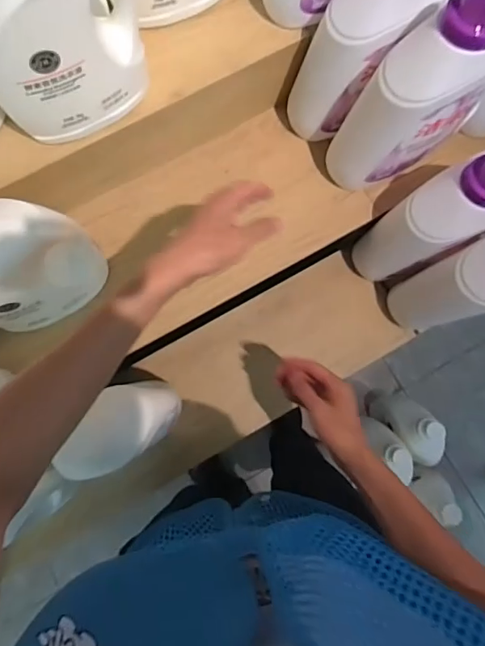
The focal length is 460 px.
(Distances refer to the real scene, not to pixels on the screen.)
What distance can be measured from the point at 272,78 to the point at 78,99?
36.1 centimetres

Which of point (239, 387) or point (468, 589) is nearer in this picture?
point (468, 589)

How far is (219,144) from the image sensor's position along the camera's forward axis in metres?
0.73

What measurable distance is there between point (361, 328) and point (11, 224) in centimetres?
62.0

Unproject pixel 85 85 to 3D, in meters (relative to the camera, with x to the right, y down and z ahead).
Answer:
(-0.184, -0.281, 0.484)

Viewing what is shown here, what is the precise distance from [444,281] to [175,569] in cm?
59.7

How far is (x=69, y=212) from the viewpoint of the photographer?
0.72 metres

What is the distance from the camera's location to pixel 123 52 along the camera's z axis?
1.609 feet

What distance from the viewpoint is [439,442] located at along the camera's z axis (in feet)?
4.29

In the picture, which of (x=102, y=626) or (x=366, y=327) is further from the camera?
(x=366, y=327)

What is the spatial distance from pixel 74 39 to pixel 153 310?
297 millimetres

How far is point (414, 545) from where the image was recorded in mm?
525

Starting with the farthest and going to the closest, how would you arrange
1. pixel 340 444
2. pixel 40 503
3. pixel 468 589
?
pixel 40 503 → pixel 340 444 → pixel 468 589

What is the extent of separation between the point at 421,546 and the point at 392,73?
517mm

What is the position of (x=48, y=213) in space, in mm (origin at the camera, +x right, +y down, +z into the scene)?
(-218, -125, 477)

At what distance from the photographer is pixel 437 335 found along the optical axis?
63.33 inches

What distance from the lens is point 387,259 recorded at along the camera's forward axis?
2.598ft

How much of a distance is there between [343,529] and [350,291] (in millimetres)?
538

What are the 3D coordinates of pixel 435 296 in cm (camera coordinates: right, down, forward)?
(31.0, -5.6, 79.5)

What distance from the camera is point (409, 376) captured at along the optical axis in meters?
1.60

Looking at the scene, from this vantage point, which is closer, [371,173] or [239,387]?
[371,173]

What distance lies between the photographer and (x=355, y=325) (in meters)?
0.85

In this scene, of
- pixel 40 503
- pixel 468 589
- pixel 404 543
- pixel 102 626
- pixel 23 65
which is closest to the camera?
pixel 102 626
